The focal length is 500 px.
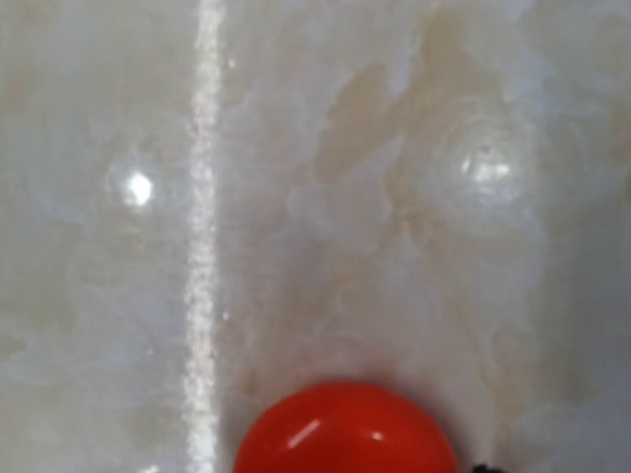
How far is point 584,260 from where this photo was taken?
105mm

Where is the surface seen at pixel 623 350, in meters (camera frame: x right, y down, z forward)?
(0.072, 0.026, 0.104)

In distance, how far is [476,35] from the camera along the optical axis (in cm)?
10.8

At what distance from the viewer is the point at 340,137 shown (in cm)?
11.2

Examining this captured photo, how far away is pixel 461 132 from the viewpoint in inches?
4.26

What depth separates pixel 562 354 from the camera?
106 millimetres

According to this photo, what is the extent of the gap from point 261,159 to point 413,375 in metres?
0.060

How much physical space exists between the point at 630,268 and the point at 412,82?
0.066 m

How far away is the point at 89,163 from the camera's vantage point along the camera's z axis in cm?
11.9

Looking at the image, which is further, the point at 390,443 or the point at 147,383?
the point at 147,383

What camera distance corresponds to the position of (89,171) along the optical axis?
11.9 cm

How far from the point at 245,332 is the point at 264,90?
56 millimetres

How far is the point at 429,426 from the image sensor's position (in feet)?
0.328

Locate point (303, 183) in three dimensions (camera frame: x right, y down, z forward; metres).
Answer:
(-0.002, -0.012, 0.113)

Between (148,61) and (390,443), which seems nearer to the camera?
(390,443)

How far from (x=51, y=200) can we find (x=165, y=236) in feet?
0.110

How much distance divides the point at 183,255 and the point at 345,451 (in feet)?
0.187

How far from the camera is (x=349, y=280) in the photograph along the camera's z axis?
11.1cm

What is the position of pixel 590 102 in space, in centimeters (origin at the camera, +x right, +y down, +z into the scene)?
(6.4, -3.1, 10.4)
